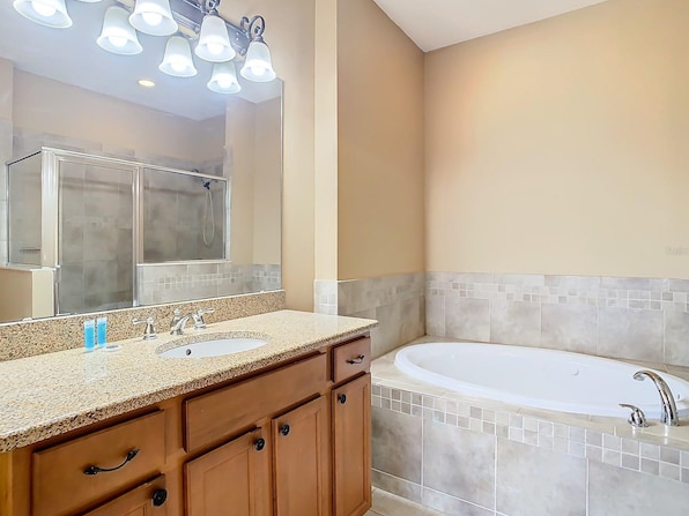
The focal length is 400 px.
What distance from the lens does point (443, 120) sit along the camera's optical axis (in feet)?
10.1

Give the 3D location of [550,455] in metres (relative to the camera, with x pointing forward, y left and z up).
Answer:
(1.63, -0.84, -0.80)

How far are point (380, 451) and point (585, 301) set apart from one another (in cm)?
165

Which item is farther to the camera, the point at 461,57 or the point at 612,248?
the point at 461,57

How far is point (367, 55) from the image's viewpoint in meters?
2.42

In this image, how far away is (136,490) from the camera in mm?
888

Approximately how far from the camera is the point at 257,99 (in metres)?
2.04

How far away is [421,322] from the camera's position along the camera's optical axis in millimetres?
3096

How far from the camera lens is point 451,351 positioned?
273cm

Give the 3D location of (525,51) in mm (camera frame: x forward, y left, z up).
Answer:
(2761, -1267, 1452)

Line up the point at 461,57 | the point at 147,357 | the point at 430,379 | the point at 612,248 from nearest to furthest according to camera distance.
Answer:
1. the point at 147,357
2. the point at 430,379
3. the point at 612,248
4. the point at 461,57

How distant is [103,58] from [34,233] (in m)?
0.68

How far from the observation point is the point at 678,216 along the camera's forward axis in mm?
2340

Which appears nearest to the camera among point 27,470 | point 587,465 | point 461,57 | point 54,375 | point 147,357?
point 27,470

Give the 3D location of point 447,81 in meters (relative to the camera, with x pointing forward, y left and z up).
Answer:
(3.05, -0.80, 1.37)

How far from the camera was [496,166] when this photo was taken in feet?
9.47

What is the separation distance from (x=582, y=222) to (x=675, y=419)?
4.56 ft

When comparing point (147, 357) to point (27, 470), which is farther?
point (147, 357)

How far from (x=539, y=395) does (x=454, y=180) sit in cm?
160

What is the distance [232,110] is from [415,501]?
6.95 feet

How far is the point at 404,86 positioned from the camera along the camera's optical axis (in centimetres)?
285

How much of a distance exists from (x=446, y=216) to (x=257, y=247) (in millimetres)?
1651

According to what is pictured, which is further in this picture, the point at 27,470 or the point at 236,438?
the point at 236,438
